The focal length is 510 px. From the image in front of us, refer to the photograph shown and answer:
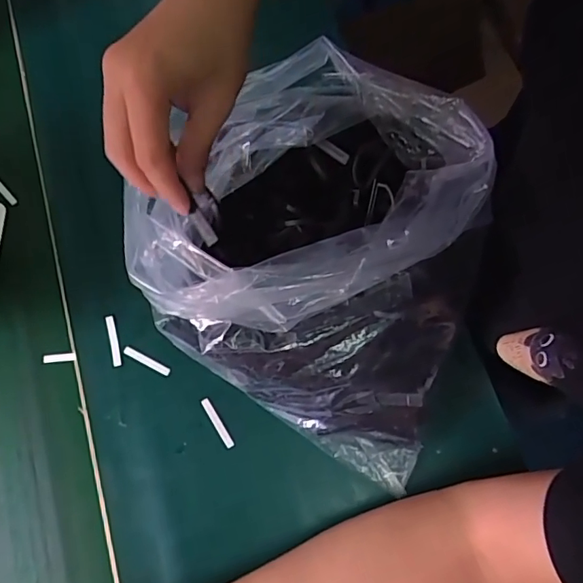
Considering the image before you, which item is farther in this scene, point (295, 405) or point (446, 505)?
point (295, 405)

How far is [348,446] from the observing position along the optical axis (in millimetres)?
413

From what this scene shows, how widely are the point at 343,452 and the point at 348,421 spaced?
0.034 meters

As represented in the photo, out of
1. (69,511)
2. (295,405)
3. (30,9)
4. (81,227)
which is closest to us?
(295,405)

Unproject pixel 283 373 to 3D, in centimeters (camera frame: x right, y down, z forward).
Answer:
(-0.6, 6.0, 36.9)

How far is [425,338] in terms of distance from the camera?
38.3cm

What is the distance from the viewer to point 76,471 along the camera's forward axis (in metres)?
0.448

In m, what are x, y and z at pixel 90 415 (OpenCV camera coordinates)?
(-0.175, 0.107, 0.438)

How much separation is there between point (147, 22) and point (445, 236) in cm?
22.3

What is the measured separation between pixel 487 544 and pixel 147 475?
26.4cm

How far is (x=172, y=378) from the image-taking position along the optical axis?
442 millimetres

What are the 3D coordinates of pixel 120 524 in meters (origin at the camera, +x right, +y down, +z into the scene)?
(-0.138, 0.188, 0.409)

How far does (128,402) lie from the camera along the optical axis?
440 mm

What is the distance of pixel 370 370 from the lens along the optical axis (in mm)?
376

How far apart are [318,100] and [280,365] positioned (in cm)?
22.6

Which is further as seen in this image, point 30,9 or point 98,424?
point 30,9

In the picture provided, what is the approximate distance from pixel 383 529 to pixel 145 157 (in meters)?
0.293

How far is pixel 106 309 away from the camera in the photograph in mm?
461

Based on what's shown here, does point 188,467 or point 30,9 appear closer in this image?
point 188,467

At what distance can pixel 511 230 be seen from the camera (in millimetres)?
397

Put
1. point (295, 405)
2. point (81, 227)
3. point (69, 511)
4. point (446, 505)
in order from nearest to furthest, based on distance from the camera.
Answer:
1. point (446, 505)
2. point (295, 405)
3. point (69, 511)
4. point (81, 227)

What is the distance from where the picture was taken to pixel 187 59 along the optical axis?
0.879ft

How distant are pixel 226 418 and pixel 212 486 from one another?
55mm
